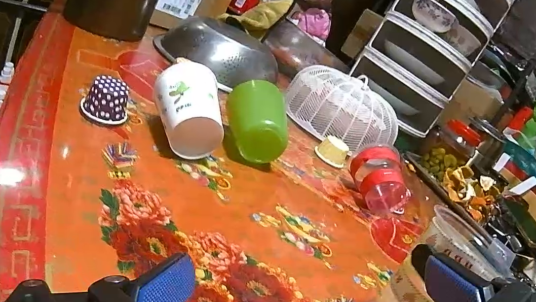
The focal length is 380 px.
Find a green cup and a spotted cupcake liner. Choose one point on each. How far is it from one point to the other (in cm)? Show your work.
Green cup: at (259, 121), depth ≈ 39.6 cm
Spotted cupcake liner: at (105, 98), depth ≈ 30.9 cm
Difference in the image plane ≈ 13.6 cm
Depth difference = 39.6 - 30.9 = 8.7 cm
Total distance = √(difference in the image plane² + depth difference²) = √(13.6² + 8.7²) = 16.1 cm
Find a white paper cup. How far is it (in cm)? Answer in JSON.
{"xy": [190, 110], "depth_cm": 32.5}
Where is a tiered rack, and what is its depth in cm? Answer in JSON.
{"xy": [451, 24], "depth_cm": 73.1}
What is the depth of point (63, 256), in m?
0.19
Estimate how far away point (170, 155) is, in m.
0.35
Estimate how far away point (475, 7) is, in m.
0.73
